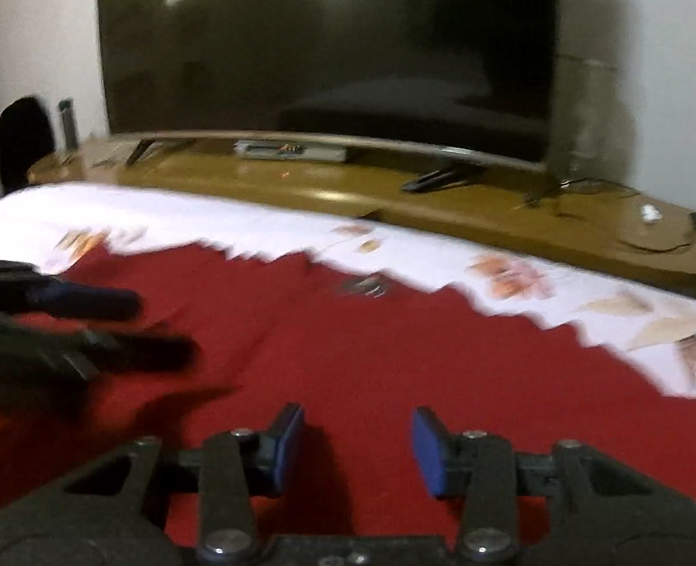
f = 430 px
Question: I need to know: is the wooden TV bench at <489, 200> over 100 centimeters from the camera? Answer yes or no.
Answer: no

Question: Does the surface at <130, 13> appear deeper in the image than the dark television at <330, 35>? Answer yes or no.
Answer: yes

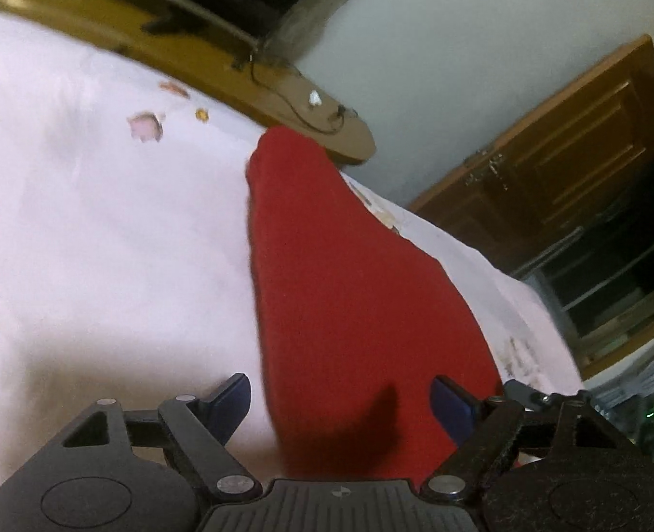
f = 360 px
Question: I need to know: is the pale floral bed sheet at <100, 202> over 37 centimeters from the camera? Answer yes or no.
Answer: no

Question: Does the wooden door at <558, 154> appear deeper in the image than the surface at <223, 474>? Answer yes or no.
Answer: yes

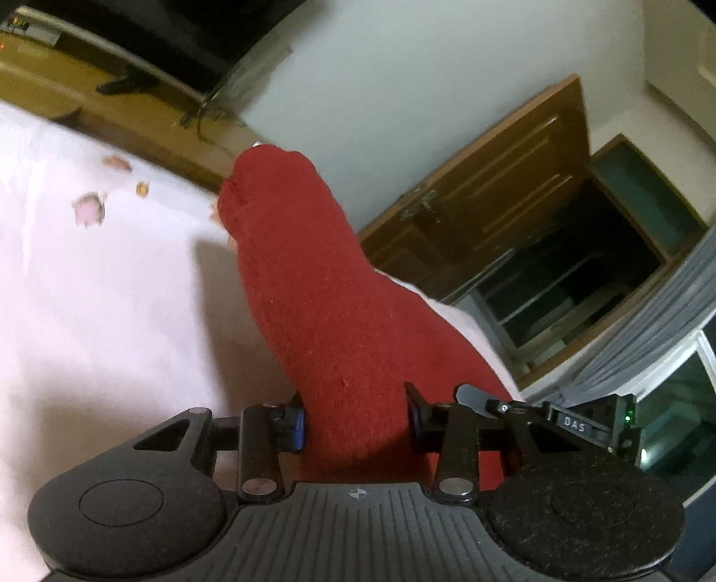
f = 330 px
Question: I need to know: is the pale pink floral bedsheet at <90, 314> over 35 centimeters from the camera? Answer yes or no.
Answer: no

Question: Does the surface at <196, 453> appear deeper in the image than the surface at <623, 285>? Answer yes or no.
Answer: no

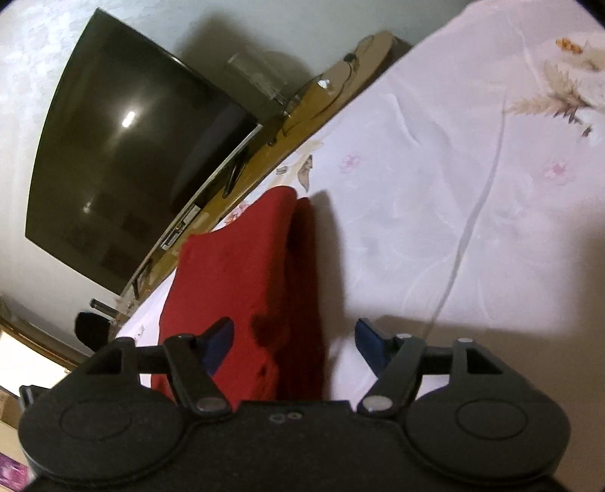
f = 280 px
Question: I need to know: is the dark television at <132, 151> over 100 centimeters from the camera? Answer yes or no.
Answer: no

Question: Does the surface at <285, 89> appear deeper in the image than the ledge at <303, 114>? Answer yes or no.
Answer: yes

